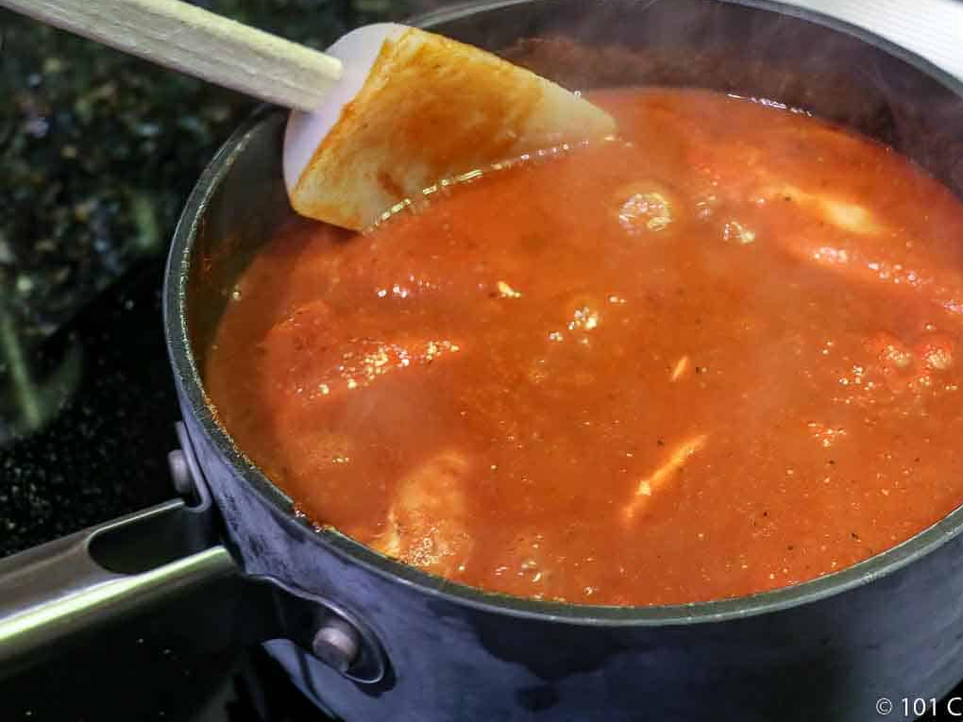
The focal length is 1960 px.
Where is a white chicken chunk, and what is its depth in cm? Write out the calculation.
Location: (430, 516)
Opposite edges: (418, 567), (447, 450)
Span in the image = sqrt((447 - 418)^2 + (567 - 450)^2) = 121 px
Actual span ≈ 2.8 cm
Distance = focal length * actual span / span in the image = 1960 * 2.8 / 121 = 45.4 cm
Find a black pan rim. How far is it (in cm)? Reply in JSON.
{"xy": [701, 609], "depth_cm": 39.0}
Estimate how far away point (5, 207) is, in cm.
61.1
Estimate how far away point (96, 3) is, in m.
0.464
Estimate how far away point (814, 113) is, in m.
0.589
